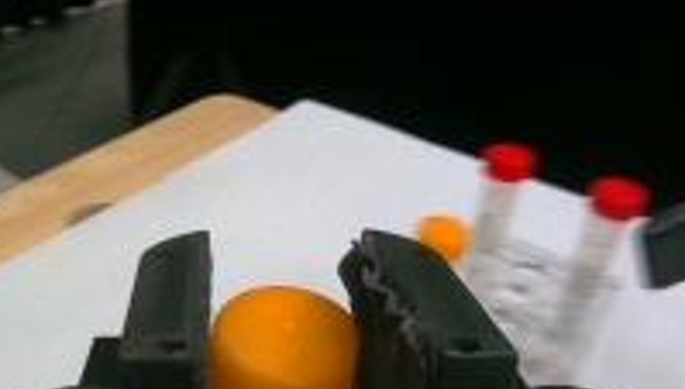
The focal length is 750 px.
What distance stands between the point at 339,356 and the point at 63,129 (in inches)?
78.16

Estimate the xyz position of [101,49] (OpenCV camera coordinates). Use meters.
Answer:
(-0.794, -0.478, 2.424)

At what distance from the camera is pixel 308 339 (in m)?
0.089

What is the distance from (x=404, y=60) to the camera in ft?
3.876

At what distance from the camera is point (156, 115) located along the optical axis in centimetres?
164.7

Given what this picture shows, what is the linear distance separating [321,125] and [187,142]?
0.119 metres

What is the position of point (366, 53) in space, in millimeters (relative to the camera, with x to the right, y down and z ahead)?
(31, -220, 1230)

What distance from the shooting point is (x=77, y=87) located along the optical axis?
214.3cm

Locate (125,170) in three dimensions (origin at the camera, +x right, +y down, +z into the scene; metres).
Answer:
(-0.179, -0.021, 0.604)

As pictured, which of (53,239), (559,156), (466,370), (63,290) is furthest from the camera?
(559,156)

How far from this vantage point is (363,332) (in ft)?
0.304

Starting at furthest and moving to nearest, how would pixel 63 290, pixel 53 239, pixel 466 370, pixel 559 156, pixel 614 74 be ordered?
pixel 559 156, pixel 614 74, pixel 53 239, pixel 63 290, pixel 466 370

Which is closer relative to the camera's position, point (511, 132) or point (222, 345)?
point (222, 345)

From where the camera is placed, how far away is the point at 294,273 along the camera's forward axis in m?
0.480

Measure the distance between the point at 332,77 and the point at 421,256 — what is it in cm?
122.0

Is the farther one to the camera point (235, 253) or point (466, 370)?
point (235, 253)

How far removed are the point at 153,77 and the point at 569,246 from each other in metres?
1.241

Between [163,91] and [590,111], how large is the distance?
932mm

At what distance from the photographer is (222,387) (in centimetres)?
8.6

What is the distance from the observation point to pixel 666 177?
0.981m

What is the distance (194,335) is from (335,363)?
18 mm

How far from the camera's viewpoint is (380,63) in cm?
121.9

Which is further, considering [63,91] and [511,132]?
[63,91]
